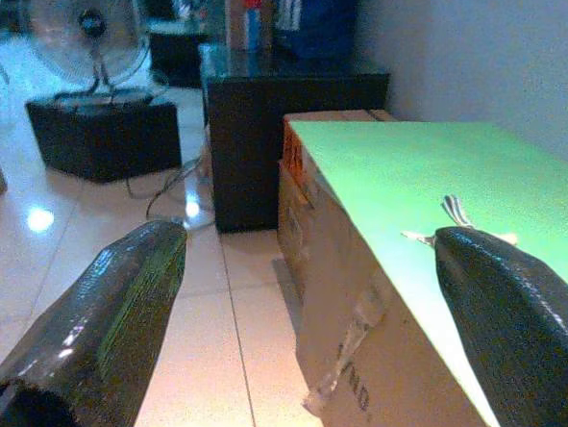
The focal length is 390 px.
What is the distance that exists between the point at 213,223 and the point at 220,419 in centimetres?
64.2

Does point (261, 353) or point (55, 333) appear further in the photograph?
point (261, 353)

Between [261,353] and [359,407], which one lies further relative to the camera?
[261,353]

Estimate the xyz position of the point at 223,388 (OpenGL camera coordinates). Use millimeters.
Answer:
(-127, -367, -819)

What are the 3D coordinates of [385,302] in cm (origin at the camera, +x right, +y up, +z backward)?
(11.0, -9.6, -42.0)

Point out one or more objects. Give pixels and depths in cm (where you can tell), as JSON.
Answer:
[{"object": "dark cabinet", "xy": [268, 131]}, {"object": "cardboard box", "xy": [354, 333], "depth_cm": 55.7}, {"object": "floor fan", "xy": [83, 29], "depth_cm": 134.0}]

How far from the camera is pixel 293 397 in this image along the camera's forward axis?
81.2 centimetres

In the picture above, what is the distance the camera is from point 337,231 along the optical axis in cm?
54.5

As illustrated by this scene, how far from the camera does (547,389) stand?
0.206ft

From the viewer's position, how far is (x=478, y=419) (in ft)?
0.931

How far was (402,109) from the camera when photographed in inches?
41.83

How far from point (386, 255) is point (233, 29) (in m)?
1.080

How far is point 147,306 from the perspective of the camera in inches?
3.01

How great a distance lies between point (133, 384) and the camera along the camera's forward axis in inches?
2.89

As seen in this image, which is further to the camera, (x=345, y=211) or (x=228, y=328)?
(x=228, y=328)

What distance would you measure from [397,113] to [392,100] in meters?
0.044

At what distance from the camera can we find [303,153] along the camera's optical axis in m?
0.658
